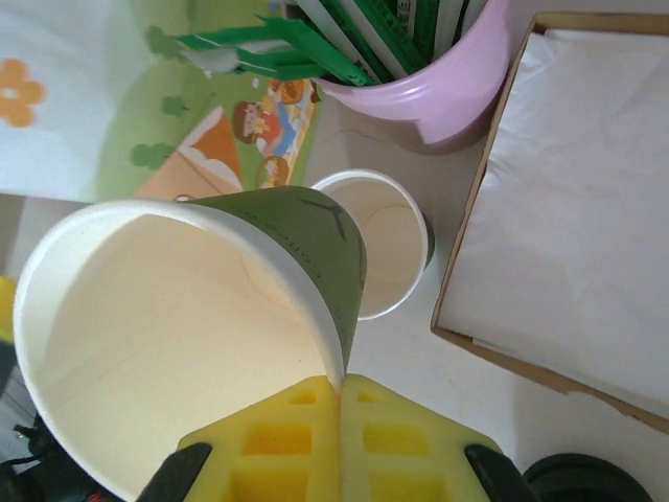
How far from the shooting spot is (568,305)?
0.26 meters

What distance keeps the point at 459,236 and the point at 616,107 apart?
0.12m

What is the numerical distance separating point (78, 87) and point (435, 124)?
18.5cm

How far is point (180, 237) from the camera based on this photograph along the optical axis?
13.5cm

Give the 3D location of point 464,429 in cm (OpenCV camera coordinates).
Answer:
(2.2, 3.0, 6.9)

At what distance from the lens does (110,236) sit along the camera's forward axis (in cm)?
11.0

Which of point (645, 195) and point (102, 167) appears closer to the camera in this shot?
point (102, 167)

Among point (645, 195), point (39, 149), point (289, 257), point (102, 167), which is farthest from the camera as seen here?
point (645, 195)

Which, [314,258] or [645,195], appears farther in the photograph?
[645,195]

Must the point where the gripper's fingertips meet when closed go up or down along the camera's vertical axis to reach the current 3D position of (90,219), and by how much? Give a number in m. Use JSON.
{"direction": "up", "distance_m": 0.041}

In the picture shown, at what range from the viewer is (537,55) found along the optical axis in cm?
25.0

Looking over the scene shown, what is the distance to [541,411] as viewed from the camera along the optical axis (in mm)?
302

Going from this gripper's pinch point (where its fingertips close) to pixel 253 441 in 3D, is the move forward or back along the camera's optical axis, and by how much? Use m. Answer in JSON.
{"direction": "back", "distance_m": 0.025}

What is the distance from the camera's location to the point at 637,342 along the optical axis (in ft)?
0.82

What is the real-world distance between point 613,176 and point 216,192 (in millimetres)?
253

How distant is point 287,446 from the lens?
0.239ft

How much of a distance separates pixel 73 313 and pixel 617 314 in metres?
0.29

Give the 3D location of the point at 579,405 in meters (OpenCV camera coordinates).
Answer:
(0.177, 0.111, 0.292)

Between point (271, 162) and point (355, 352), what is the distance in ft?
0.58

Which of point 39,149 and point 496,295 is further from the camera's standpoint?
point 496,295

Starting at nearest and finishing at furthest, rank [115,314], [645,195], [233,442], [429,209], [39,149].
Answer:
[233,442] < [115,314] < [39,149] < [645,195] < [429,209]

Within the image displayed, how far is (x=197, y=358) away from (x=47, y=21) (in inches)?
5.49

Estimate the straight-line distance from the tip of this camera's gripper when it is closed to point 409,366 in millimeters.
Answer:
262

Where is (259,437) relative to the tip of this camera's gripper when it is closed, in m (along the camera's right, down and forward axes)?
(-0.014, -0.001, -0.023)

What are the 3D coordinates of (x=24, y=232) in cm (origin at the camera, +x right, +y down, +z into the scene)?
(-42.1, -2.5, 55.5)

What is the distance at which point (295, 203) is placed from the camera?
124mm

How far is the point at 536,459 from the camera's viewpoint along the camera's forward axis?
0.30m
